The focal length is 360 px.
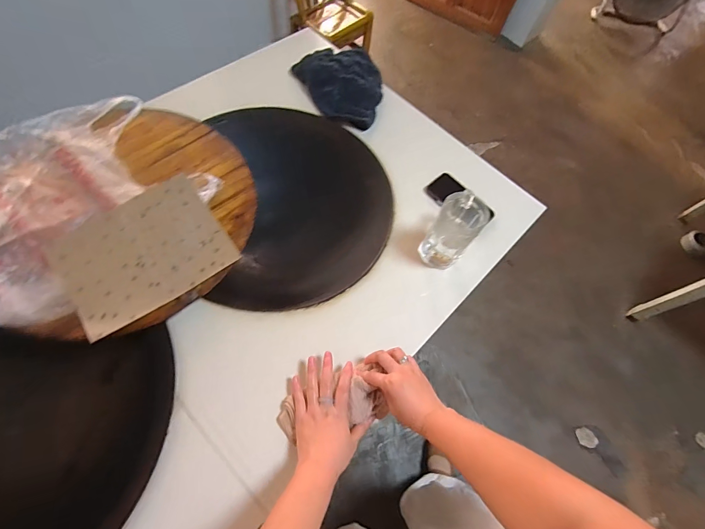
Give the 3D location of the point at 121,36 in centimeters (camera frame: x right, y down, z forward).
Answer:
(-120.8, -119.1, 188.2)

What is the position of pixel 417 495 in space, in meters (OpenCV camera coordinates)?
(0.183, 0.644, 1.008)

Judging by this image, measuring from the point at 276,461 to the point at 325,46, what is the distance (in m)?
0.936

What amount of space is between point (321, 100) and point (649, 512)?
5.707 feet

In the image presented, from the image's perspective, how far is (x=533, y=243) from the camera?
173.4 cm

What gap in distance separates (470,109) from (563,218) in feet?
2.669

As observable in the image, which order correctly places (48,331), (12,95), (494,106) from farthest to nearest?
(494,106) → (12,95) → (48,331)

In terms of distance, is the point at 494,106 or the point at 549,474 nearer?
the point at 549,474

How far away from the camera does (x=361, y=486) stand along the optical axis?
3.930 ft

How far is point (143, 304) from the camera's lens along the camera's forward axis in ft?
1.862

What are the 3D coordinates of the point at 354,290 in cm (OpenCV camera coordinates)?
(0.4, 5.0, 67.7)

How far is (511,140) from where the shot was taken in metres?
1.992

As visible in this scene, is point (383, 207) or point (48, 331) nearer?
point (48, 331)

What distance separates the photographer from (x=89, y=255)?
576 mm

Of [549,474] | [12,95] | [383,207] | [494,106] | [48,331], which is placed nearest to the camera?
[549,474]

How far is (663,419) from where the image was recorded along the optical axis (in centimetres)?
142.7

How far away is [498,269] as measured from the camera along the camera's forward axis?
1.666 meters

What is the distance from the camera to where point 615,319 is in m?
1.616

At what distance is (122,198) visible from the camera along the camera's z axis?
61.9 centimetres

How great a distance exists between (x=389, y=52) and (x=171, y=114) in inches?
79.11

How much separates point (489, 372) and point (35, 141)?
1.548m

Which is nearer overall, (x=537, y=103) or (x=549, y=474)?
(x=549, y=474)

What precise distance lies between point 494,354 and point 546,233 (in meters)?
0.676
